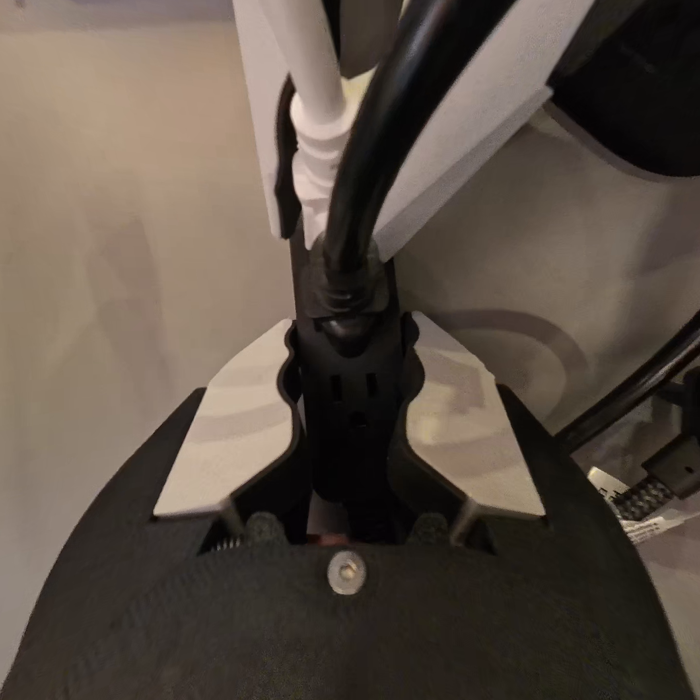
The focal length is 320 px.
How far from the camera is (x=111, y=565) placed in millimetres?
53

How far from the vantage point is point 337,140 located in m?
0.065

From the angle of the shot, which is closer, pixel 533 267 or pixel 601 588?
pixel 601 588

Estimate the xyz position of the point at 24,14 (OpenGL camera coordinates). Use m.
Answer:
(-0.179, 0.185, -0.175)

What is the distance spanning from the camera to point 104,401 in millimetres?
146

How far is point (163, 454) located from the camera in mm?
72

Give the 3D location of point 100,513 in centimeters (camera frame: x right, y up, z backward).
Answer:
(-4.7, -3.1, -6.0)

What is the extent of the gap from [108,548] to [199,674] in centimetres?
2.9

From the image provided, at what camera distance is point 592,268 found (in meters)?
0.143

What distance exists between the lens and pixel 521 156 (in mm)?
151

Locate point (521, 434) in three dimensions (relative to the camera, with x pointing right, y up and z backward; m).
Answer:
(0.041, -0.020, -0.076)

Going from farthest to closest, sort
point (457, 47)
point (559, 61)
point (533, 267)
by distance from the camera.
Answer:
point (533, 267) > point (559, 61) > point (457, 47)

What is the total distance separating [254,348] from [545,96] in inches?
3.77

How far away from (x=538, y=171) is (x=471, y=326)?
0.268ft

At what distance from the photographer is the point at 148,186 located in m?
0.159

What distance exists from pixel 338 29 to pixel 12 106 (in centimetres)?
20.6

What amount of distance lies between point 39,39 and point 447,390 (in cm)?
27.9

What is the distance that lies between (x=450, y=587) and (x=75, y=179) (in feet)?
0.741

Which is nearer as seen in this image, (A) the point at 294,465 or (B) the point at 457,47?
(B) the point at 457,47

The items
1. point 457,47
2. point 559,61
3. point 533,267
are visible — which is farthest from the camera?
point 533,267

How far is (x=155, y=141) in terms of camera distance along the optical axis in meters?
0.162

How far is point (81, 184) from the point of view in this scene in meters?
0.161

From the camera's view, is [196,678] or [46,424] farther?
[46,424]
